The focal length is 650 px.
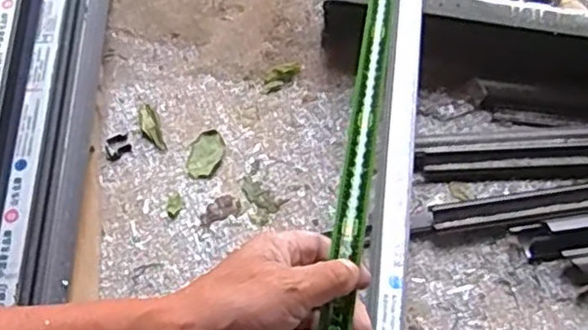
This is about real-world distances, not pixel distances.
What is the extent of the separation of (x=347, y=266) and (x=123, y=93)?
468 millimetres

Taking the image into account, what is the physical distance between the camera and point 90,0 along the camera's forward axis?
0.796 metres

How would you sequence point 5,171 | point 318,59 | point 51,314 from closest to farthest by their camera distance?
1. point 51,314
2. point 5,171
3. point 318,59

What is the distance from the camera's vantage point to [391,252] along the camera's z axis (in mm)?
504

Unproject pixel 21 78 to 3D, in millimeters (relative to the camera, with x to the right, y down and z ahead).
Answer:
(-286, -90, 674)

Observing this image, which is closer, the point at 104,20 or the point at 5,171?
the point at 5,171

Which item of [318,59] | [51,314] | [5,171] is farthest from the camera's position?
[318,59]

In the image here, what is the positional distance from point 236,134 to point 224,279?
0.390m

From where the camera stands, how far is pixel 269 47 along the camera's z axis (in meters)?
0.798

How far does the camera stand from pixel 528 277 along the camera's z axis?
657 mm

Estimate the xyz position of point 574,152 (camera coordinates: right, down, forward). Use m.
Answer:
(0.289, -0.011, 0.712)

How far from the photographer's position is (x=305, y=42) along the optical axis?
799 mm

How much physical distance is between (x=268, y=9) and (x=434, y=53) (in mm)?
207

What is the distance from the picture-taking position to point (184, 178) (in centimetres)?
72.6

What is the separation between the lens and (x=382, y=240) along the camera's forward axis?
0.505 m

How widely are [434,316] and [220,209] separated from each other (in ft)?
0.806

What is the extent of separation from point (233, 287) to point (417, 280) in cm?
32.3

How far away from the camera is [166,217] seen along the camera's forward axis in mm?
701

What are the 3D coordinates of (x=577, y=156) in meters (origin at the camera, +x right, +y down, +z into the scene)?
(0.292, -0.006, 0.712)

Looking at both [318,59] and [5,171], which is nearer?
[5,171]

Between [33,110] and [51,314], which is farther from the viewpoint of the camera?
[33,110]

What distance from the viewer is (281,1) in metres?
0.811

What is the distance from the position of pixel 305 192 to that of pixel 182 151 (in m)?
0.151
